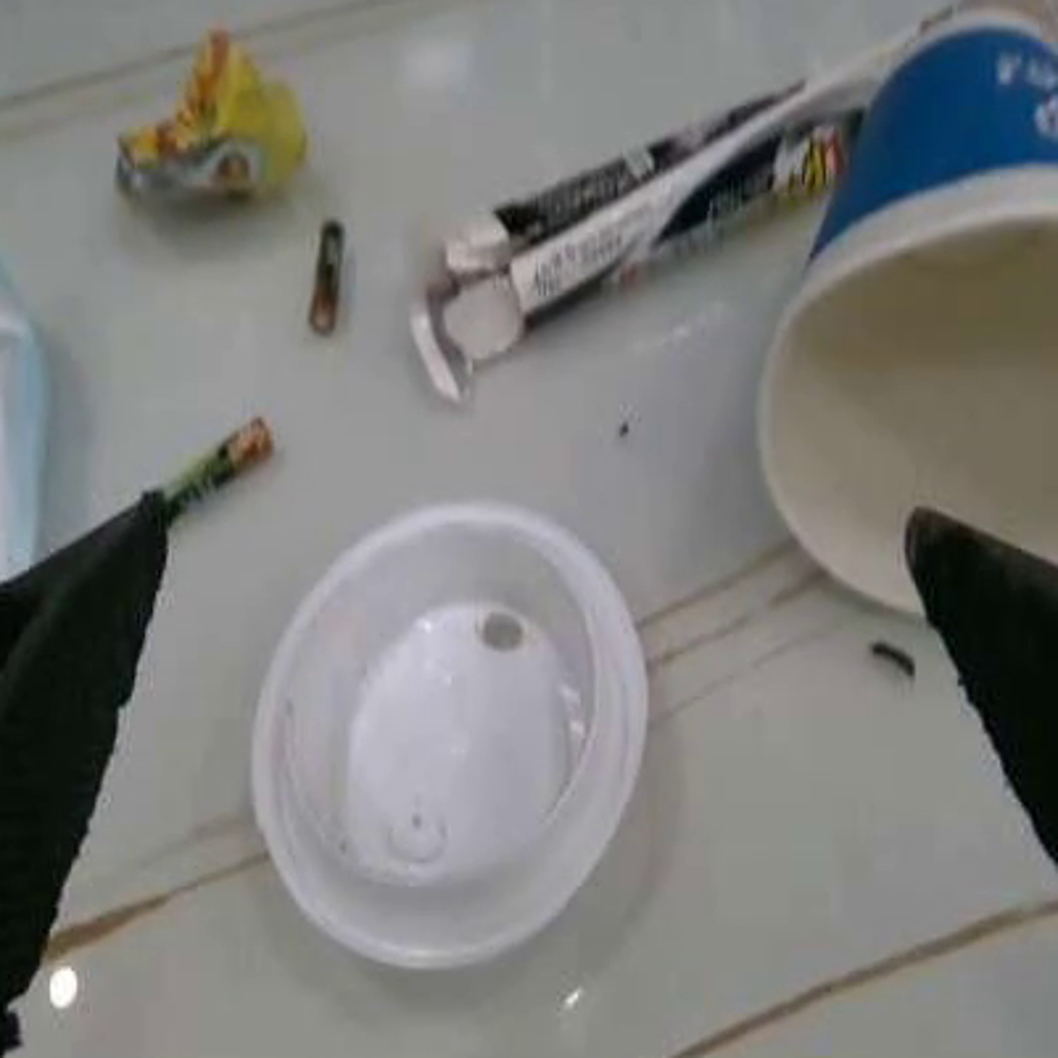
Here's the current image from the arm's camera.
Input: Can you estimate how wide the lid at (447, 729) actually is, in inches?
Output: roughly 3.6 inches
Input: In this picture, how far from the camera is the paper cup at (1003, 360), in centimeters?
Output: About 18.7 centimeters from the camera.
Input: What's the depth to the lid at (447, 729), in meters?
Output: Approximately 0.214 meters.
